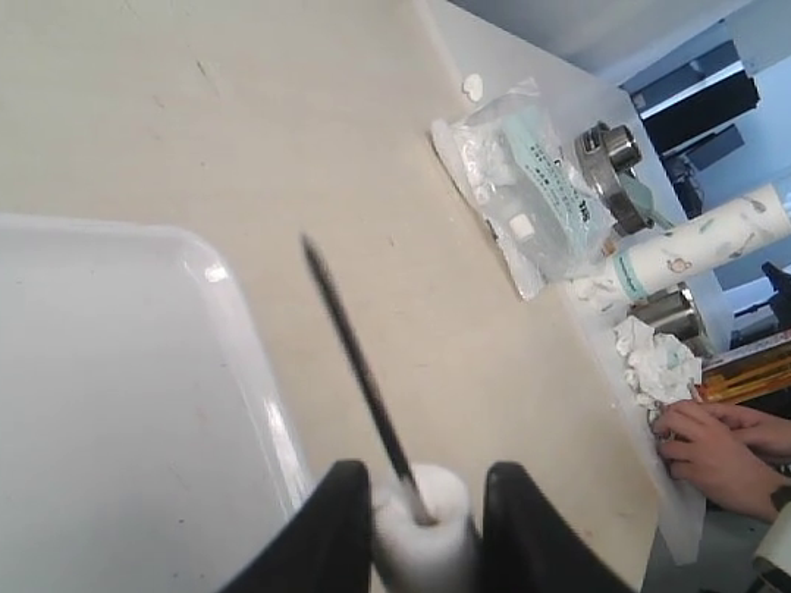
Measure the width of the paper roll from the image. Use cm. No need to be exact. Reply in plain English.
Approximately 6 cm.
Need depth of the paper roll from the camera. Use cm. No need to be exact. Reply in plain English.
It's roughly 86 cm from the lens.
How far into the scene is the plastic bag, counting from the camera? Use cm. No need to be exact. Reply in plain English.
I'd estimate 79 cm.
